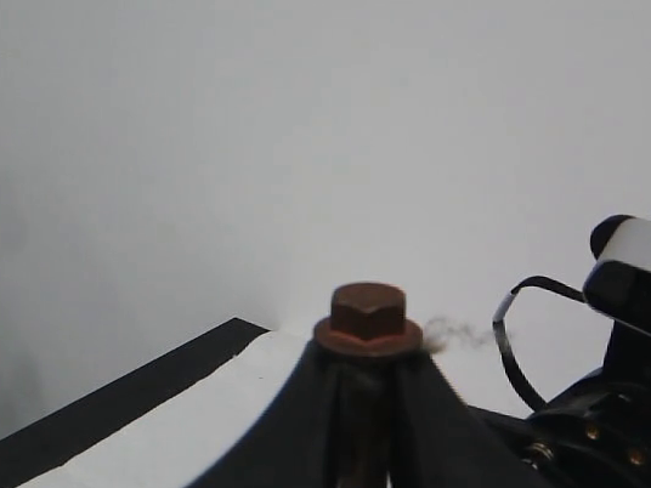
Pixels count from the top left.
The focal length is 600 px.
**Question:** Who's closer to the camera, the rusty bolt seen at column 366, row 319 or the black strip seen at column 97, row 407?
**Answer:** The rusty bolt

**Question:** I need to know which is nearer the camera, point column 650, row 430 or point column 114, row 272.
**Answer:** Point column 650, row 430

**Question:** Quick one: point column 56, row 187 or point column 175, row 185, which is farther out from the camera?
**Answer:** Point column 56, row 187

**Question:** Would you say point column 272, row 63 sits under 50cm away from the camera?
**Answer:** No

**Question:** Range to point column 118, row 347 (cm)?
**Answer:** ~100.3cm

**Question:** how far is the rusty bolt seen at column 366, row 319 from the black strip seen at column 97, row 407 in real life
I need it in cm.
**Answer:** ~63.6cm

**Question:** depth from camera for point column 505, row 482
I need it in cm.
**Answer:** ~7.1cm

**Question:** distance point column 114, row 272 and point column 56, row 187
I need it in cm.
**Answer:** ~16.3cm

